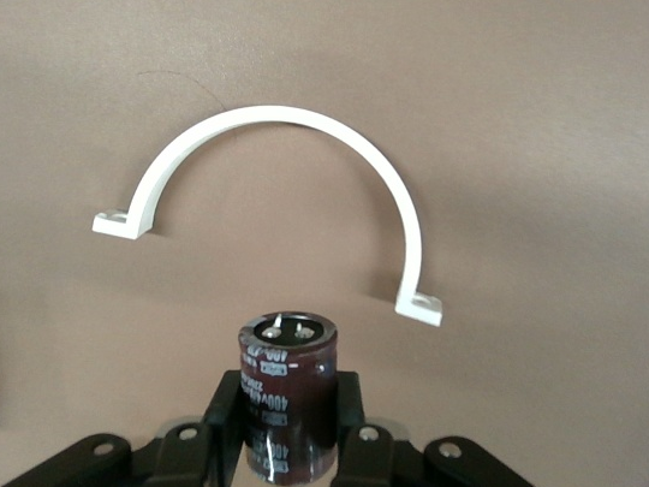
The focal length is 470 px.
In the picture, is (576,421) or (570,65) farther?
(576,421)

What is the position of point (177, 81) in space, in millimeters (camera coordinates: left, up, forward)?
(81, 89, 253)

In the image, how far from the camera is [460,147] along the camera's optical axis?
25.7 centimetres

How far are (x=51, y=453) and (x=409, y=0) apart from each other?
0.364m

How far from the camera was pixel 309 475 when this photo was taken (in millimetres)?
140

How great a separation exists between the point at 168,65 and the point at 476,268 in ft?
0.684

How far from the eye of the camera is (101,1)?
24.5 centimetres

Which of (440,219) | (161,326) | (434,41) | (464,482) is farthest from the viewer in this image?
(161,326)

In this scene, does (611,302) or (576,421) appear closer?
(611,302)

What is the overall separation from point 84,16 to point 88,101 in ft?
0.146

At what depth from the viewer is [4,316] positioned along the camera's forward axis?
0.958 ft

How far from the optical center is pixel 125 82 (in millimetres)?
255

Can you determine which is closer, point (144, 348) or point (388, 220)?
point (388, 220)

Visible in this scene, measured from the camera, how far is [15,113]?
0.855 feet

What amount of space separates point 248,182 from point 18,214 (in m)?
0.142

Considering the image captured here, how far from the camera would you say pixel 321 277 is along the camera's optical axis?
278 millimetres

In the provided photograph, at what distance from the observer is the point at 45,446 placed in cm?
31.5

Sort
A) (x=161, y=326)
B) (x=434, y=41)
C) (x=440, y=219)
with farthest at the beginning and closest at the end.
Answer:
1. (x=161, y=326)
2. (x=440, y=219)
3. (x=434, y=41)

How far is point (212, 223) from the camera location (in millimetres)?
273

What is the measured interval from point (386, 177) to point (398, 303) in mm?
69

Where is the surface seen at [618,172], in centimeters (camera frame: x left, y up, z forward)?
(-16.3, 3.9, 25.8)

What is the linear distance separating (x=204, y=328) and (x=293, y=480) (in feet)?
0.543

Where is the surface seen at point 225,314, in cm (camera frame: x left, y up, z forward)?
(6.1, -4.4, 28.6)
